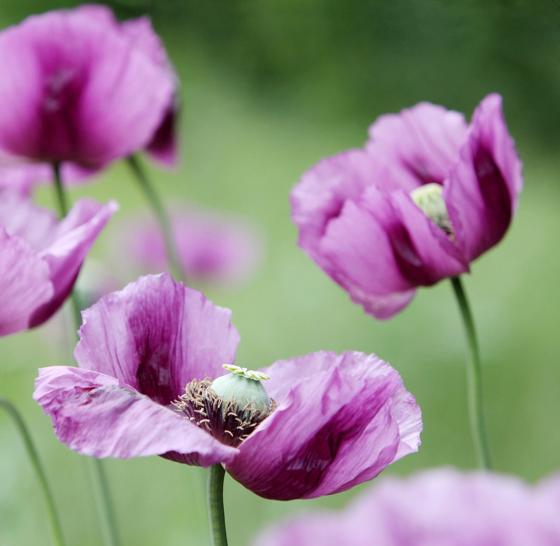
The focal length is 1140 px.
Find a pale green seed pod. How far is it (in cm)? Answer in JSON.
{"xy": [243, 387], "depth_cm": 31.2}
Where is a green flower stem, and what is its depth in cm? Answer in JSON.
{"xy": [473, 379], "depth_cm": 38.3}
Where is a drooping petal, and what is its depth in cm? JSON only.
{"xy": [119, 418], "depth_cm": 28.2}
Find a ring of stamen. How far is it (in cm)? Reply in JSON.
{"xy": [221, 413], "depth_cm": 32.0}
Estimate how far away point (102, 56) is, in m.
0.477
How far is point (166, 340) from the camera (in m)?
0.335
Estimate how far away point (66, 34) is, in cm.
46.9
